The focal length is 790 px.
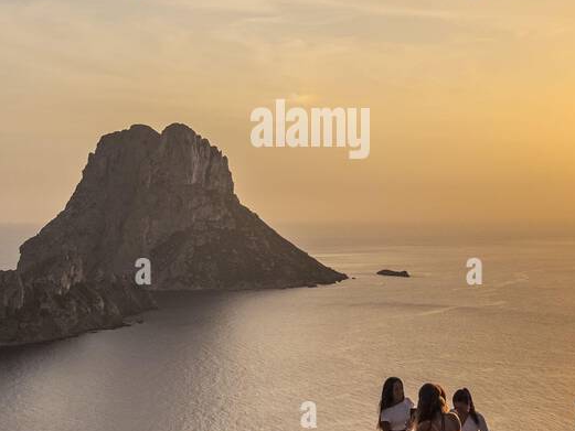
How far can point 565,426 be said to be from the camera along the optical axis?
67.9 m

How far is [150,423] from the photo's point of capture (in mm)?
77575

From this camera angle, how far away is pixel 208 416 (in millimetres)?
80044

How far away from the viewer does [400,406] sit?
1570cm
